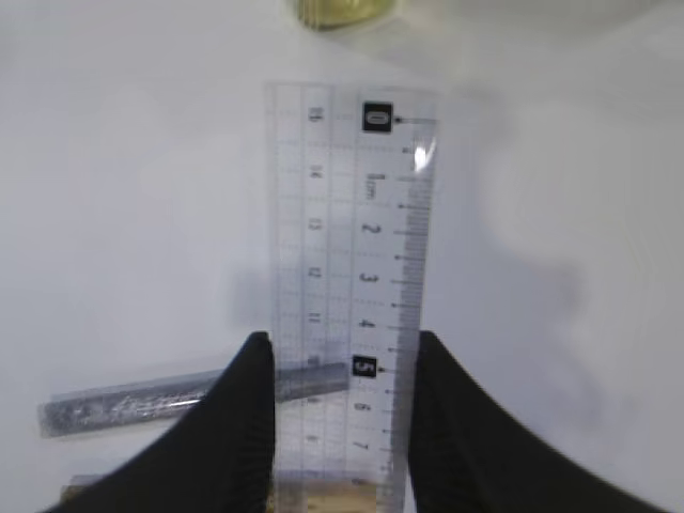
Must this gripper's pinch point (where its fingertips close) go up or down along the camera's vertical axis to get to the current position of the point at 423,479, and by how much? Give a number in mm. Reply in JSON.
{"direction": "down", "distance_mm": 20}

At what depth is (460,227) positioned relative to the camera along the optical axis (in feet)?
0.849

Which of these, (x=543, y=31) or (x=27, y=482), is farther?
(x=543, y=31)

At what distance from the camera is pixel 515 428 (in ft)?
0.262

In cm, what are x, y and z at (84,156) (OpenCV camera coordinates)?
(-12.5, -3.8, 25.5)

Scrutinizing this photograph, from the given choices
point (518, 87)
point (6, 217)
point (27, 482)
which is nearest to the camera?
point (27, 482)

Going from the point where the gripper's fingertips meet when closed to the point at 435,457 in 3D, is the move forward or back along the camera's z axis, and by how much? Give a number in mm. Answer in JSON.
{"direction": "back", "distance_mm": 32}

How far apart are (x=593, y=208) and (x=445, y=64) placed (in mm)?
105

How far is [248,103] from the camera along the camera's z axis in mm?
265

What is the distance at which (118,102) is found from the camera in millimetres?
261

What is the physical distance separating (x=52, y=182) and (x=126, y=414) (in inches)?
4.50

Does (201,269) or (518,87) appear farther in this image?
(518,87)

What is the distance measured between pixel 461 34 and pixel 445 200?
9.1 centimetres

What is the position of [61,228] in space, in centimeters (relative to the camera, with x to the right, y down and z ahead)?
(-13.2, -0.4, 24.7)

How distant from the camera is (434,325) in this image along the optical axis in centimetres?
24.9

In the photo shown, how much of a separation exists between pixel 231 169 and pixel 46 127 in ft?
0.299

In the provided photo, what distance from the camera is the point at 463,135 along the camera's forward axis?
0.268m

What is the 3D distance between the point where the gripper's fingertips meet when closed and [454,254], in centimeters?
14.7

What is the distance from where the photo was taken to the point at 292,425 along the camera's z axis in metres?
0.123

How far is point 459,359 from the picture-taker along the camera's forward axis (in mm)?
246

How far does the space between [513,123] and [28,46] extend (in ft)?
0.813

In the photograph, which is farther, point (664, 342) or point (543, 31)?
point (543, 31)

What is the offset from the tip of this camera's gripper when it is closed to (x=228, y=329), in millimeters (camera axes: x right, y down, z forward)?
(-52, 18, 121)

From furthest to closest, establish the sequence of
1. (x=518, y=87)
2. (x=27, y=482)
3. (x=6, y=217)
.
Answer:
(x=518, y=87) → (x=6, y=217) → (x=27, y=482)

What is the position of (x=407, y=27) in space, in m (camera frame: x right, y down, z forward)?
(0.034, -0.110, 0.278)

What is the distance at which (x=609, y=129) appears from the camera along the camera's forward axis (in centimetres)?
27.4

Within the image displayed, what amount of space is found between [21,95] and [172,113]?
0.073 meters
